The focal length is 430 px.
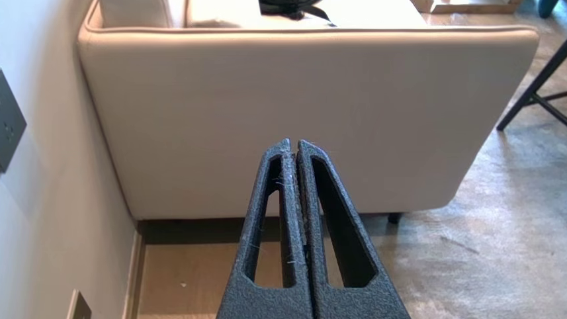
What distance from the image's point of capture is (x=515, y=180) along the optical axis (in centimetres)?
147.3

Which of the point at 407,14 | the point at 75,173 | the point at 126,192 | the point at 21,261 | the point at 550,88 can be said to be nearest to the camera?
the point at 21,261

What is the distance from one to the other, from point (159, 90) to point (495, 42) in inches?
24.19

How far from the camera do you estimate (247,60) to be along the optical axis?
2.511ft

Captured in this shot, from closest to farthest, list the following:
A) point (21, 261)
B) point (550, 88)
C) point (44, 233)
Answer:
point (21, 261) < point (44, 233) < point (550, 88)

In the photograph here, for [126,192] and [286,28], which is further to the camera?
[126,192]

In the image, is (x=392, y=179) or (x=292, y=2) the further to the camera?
(x=292, y=2)

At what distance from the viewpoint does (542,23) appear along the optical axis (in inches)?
87.94

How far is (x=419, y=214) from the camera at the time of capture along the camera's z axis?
4.394 ft

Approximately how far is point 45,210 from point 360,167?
67.1 centimetres

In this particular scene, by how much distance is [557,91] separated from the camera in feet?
6.05

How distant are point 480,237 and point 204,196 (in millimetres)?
828

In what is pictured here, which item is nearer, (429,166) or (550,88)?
(429,166)

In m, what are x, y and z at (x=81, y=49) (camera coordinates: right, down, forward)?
(-0.338, -0.182, 0.708)

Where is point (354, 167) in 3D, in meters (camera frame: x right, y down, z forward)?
(0.163, 0.020, 1.010)

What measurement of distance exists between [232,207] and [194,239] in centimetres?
22.6

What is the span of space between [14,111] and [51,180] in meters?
0.15

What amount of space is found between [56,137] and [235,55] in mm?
322

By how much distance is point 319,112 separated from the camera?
873mm

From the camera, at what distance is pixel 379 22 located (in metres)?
1.30

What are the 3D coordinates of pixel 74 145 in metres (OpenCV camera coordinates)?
(-0.343, -0.022, 0.690)

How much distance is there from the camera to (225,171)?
3.173ft

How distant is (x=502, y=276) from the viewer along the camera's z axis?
121.5cm
